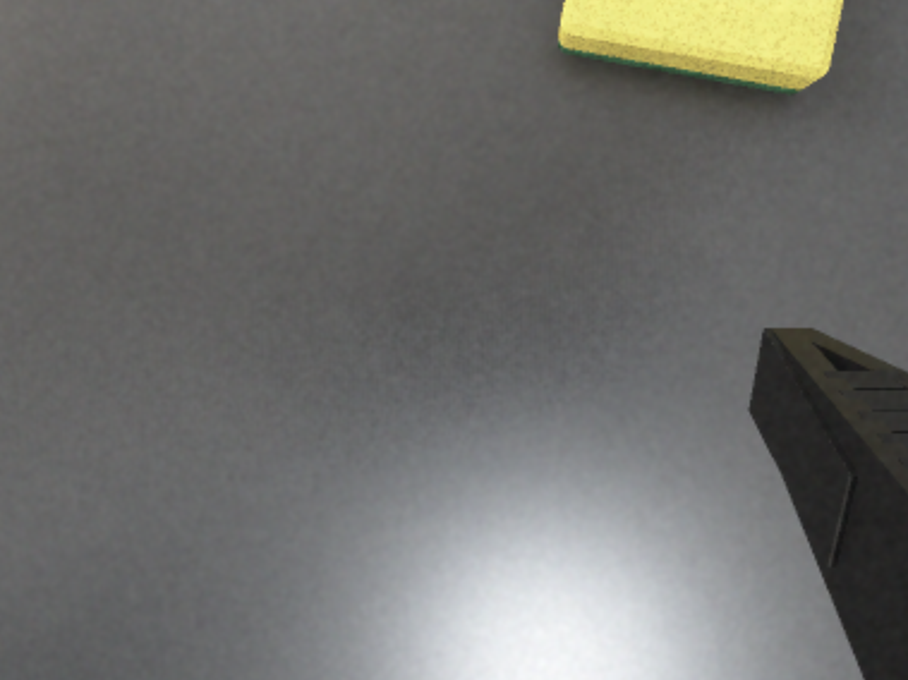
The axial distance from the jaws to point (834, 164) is 135 mm.
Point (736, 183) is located 166 mm from the end effector's fingertips.
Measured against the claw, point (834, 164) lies right.
